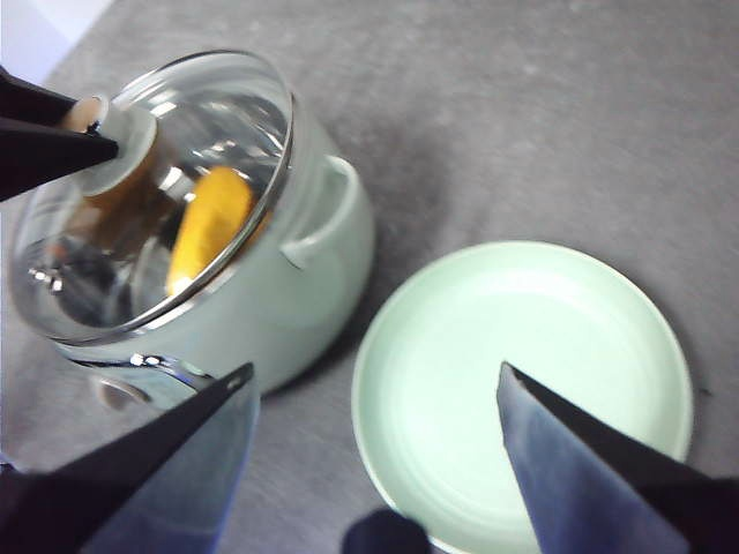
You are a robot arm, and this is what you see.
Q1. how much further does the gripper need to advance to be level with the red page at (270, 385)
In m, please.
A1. red page not visible

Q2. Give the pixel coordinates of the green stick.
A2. no green stick in this image

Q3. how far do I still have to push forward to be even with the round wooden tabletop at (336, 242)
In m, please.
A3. not in the image

